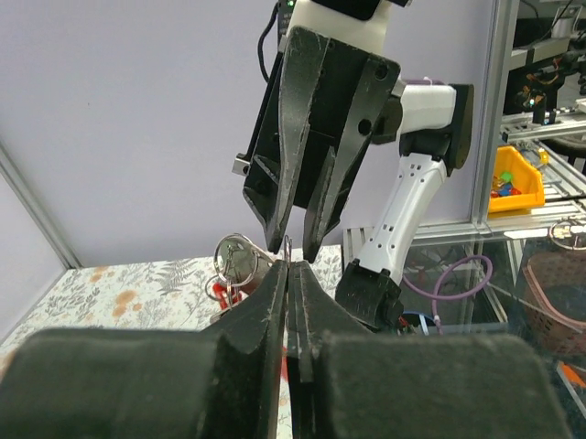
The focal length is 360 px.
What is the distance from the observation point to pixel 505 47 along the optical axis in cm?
58.6

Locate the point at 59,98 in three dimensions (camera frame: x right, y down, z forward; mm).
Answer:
(-480, -257, 714)

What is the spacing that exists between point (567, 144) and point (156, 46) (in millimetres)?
1189

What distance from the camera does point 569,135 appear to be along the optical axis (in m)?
1.092

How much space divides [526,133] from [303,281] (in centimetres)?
121.8

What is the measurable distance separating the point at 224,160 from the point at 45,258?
542mm

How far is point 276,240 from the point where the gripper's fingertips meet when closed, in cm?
1.6

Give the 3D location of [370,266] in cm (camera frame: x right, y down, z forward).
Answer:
(10.4, 5.9, 49.6)

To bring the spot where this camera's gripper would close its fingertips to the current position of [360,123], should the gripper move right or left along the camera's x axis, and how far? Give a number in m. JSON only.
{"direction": "right", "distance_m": 0.039}

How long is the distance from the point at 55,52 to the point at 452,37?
2.385 feet

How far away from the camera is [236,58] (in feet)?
2.142

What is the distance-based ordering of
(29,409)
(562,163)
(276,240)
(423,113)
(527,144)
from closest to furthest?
(29,409), (276,240), (423,113), (562,163), (527,144)

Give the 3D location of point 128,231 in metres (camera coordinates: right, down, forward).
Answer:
(-0.420, 0.019, 0.893)

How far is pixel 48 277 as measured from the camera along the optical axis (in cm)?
89.4

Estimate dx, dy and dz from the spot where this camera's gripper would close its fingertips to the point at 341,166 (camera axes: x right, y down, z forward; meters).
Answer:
(0.027, -0.048, 0.032)

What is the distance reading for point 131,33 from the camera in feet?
2.096

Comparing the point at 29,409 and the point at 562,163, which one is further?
the point at 562,163

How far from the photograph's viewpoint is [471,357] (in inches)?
1.26

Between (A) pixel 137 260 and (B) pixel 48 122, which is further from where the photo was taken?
(A) pixel 137 260

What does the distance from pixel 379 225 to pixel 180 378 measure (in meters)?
0.507

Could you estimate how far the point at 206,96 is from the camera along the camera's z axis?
0.695 metres

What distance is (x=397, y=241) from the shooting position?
0.495m

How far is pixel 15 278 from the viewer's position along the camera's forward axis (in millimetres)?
802

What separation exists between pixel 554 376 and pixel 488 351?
59.2 cm

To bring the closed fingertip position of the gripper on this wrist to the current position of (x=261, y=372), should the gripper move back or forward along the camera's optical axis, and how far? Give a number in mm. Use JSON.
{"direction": "back", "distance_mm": 100}

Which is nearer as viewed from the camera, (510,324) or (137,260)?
(510,324)

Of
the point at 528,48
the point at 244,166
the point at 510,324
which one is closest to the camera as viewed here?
the point at 244,166
